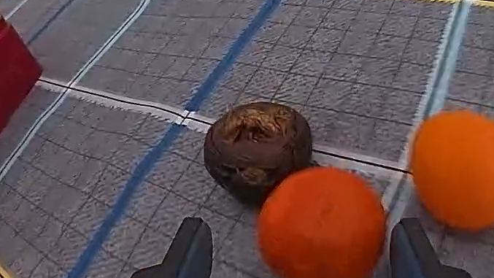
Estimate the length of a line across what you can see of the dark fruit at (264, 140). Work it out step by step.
Actual size ≈ 3.8 cm
Endpoints: (214, 180), (299, 113)
Size in the image = √((299 - 214)² + (180 - 113)²) = 108 px
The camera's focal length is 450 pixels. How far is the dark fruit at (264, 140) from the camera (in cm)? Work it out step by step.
Depth = focal length × actual size / size in the image = 450 × 3.8 / 108 = 15.8 cm
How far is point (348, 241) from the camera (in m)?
0.116
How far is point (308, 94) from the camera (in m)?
0.192
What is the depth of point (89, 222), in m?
0.171
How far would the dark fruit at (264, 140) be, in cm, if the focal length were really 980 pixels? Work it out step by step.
Depth = focal length × actual size / size in the image = 980 × 3.8 / 108 = 34.5 cm
